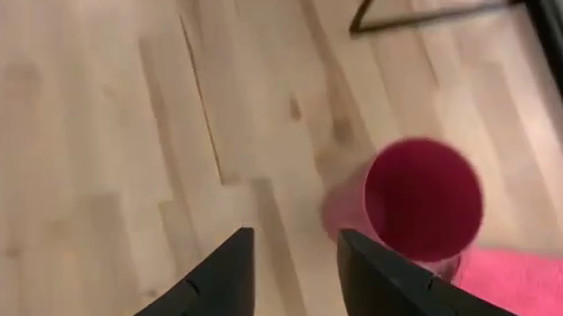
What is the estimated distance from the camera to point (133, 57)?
354 mm

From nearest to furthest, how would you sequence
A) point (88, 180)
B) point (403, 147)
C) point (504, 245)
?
point (403, 147) → point (88, 180) → point (504, 245)

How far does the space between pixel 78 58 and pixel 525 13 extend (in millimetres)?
457

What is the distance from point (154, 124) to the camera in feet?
1.127

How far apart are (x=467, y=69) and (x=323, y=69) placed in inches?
5.97

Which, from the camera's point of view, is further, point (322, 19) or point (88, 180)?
point (322, 19)

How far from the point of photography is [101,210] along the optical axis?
0.321 meters

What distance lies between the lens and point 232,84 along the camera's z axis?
0.363m

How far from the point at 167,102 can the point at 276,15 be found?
13.7 cm

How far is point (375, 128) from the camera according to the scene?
0.375m

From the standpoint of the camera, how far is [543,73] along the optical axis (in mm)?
415

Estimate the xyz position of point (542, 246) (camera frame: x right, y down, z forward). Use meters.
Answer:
(0.254, 0.087, 0.376)

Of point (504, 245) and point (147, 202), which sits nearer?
point (147, 202)

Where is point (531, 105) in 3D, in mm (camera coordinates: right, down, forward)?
(257, -53, 405)

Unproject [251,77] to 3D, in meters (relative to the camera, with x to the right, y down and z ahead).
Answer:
(-0.029, -0.075, 0.367)

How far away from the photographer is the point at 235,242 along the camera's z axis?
0.299 feet

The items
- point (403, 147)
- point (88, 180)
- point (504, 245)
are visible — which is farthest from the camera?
point (504, 245)

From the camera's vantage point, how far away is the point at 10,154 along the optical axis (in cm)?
32.0

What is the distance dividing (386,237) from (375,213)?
0.023 m

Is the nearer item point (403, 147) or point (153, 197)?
point (403, 147)

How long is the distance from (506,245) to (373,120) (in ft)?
0.578

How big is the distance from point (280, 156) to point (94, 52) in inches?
7.68

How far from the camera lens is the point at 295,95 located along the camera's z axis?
1.212ft
